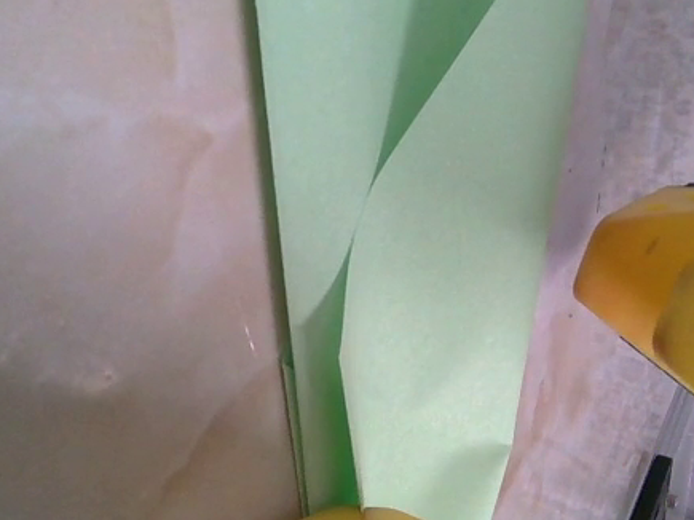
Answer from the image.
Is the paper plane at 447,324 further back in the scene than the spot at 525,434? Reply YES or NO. NO.
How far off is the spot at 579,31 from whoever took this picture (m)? About 0.151 metres.
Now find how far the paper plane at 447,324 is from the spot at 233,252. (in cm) About 5.3 centimetres.
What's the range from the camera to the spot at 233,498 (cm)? About 7.8 centimetres.
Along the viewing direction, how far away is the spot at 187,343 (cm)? About 6.9 centimetres.
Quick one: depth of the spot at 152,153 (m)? About 0.063 metres.
